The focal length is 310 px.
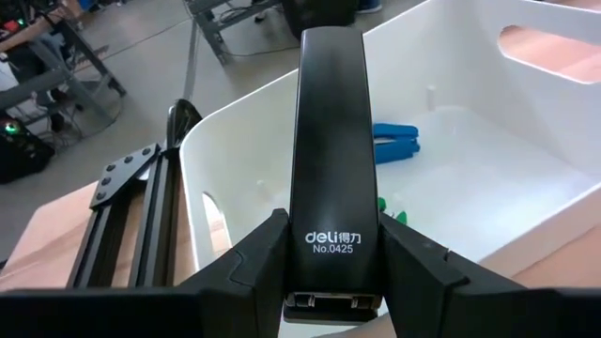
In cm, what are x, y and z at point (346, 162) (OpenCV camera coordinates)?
(1.5, -0.3, 10.6)

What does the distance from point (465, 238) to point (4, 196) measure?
3.17 m

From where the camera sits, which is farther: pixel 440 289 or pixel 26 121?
pixel 26 121

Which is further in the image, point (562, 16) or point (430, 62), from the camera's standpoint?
point (430, 62)

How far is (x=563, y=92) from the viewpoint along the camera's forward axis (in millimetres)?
165

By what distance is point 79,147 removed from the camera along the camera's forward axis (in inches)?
97.15

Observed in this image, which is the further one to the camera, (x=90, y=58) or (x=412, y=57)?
(x=90, y=58)

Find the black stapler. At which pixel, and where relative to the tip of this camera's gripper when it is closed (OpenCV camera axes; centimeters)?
(332, 161), offset (0.0, -2.3, -0.3)

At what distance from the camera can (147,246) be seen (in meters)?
0.25

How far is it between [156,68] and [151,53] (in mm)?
527

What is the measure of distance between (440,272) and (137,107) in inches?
119.20

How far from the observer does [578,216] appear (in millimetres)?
125

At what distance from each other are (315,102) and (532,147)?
6.69 inches

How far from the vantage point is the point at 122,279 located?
0.25 m

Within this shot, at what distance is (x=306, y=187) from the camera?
0.333 feet

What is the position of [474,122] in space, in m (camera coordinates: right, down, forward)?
(0.131, -0.038, 0.230)

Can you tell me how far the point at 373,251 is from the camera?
0.09 meters

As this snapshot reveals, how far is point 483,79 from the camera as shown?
21.1 centimetres
